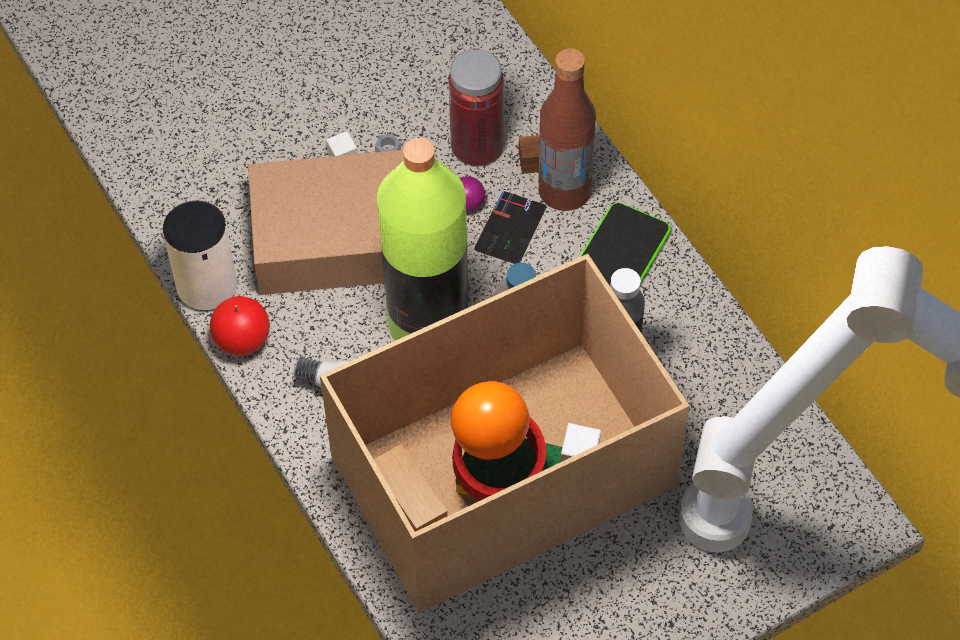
If you stretched a string from the bottle at (422, 241) straight to the nut at (387, 141), how long would it be? In feet, please. Just the number.
1.2
Distance from the box at (318, 221) to the surface at (531, 141)? In feet, please. Just the number.
0.9
Tell me the distance from the camera to the box at (318, 221). In feet, please. Just the number.
7.8
